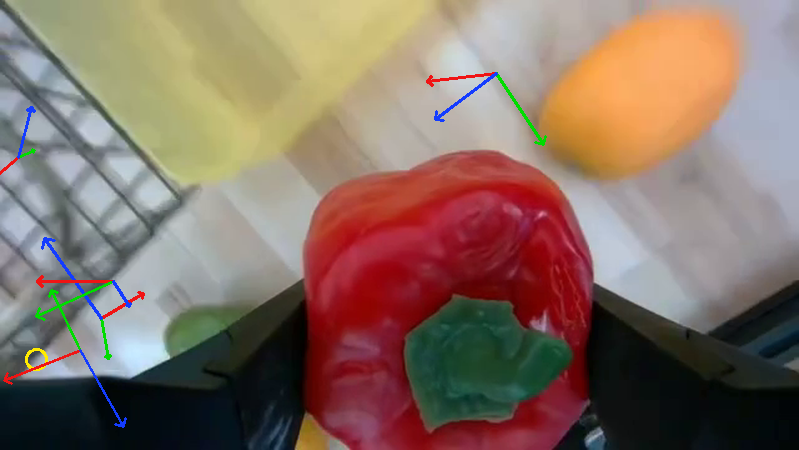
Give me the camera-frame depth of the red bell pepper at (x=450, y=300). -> ~7.8 cm.
